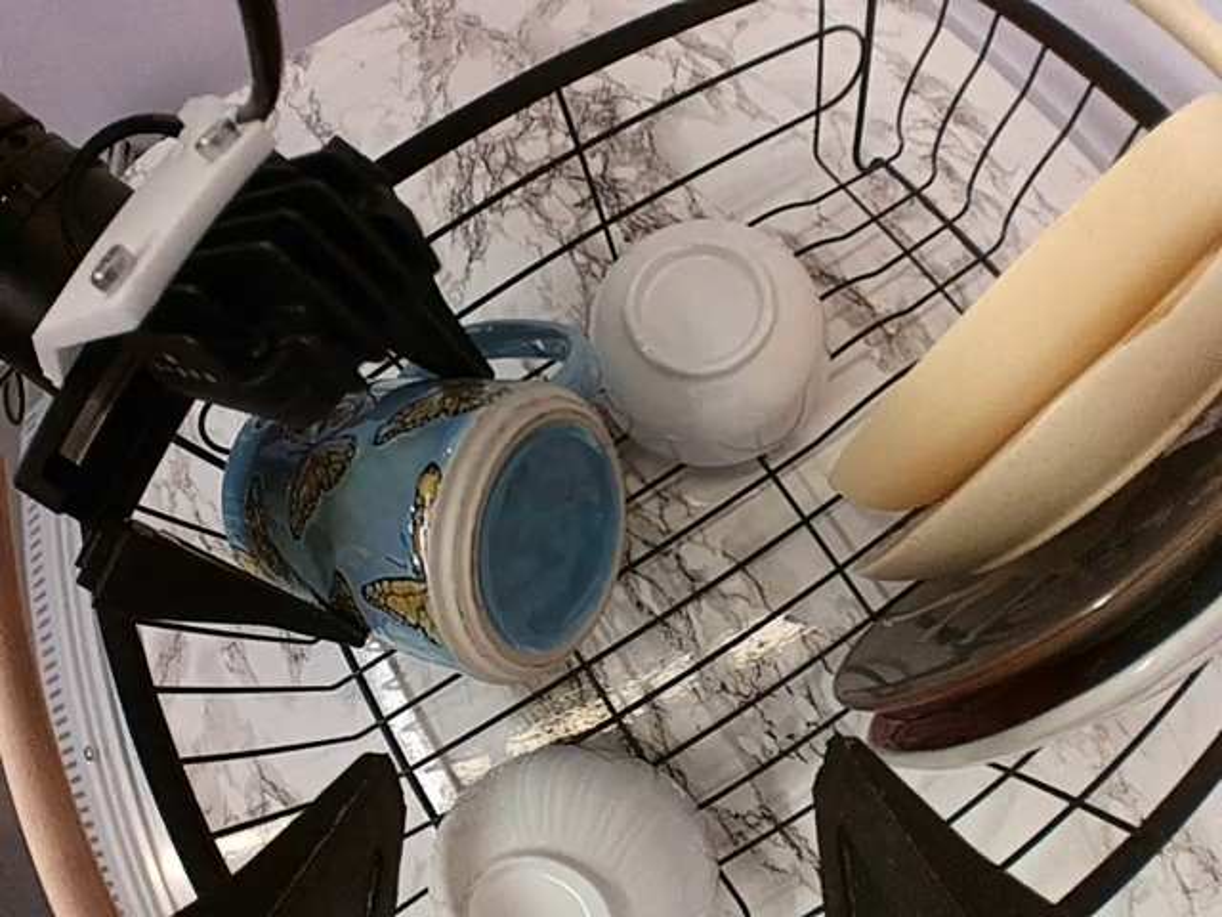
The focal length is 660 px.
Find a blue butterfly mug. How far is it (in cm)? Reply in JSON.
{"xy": [447, 511], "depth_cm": 14.9}
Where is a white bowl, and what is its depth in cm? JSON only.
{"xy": [707, 323], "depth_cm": 25.1}
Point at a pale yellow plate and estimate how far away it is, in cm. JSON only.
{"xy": [1127, 409], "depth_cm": 11.4}
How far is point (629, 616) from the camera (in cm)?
29.9
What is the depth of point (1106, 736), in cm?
23.5
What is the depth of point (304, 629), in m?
0.154
